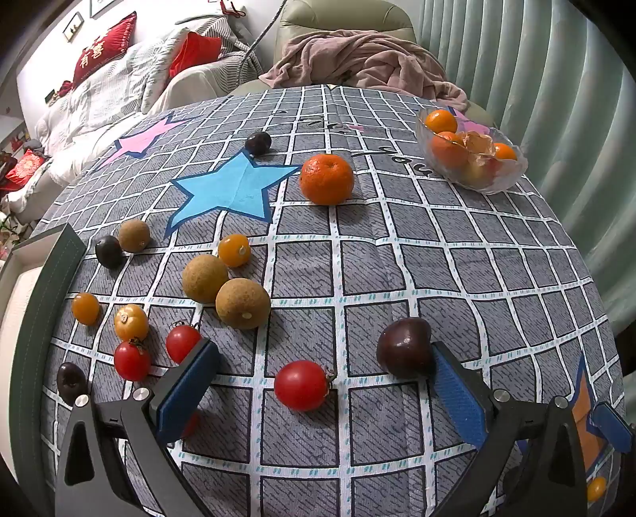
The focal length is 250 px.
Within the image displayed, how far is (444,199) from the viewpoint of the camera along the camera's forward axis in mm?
185

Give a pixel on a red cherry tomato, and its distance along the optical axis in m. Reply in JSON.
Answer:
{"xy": [302, 385], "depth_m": 0.088}

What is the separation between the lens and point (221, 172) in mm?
207

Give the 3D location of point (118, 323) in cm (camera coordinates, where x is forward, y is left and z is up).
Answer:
(9.7, 10.9, -2.8)

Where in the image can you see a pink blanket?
[358, 60]

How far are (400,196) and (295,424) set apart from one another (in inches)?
6.80

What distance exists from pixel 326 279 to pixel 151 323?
108mm

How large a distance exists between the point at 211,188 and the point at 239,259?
0.329 ft

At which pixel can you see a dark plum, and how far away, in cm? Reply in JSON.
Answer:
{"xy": [404, 347], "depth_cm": 9.6}

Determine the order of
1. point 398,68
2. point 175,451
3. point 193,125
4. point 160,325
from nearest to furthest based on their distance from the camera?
1. point 175,451
2. point 160,325
3. point 193,125
4. point 398,68

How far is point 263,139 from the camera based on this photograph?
0.700 ft

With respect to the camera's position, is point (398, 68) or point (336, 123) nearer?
point (336, 123)

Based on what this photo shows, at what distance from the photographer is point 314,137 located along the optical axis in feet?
0.810

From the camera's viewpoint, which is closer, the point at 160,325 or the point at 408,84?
the point at 160,325

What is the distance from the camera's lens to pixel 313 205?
0.175 m

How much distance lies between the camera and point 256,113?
1.032 feet

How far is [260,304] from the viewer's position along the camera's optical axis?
0.357ft

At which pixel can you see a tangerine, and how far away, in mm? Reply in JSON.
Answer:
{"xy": [327, 178], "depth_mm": 154}

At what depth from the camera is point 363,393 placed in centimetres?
10.0

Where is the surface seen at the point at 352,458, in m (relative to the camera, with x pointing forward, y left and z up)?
(0.082, -0.014, -0.080)

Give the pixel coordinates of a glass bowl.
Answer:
(501, 177)

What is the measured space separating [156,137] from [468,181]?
0.461m
